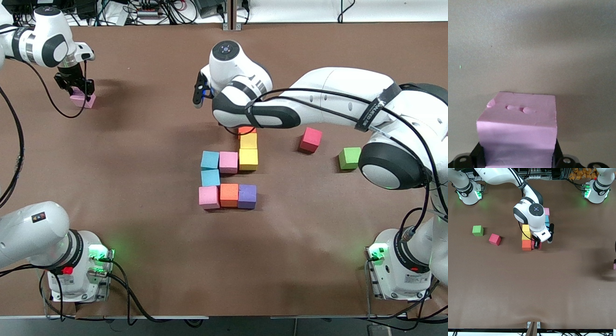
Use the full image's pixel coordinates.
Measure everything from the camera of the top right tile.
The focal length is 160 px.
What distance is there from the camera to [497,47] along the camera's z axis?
0.527 feet

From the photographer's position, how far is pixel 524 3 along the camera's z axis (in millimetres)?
145

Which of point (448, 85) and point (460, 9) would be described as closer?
point (460, 9)

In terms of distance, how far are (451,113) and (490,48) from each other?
9.9cm

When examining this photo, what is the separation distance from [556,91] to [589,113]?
45mm

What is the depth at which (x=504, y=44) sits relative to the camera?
15.9 cm

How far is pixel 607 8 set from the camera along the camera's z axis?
0.140 metres

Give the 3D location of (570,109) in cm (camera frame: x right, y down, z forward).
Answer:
(4.2, 2.9, 17.5)

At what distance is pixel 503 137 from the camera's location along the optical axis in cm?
12.6

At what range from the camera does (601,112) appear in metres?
0.172

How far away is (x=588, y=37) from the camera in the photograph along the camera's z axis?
0.149m

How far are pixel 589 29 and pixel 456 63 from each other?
139mm

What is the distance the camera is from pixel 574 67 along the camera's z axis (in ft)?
0.522

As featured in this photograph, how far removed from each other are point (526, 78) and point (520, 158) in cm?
7.8

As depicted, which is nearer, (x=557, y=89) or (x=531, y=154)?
(x=531, y=154)

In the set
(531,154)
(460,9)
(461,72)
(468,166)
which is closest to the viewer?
(468,166)

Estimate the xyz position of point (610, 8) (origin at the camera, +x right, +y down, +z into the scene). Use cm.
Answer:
(6.8, -6.5, 13.9)
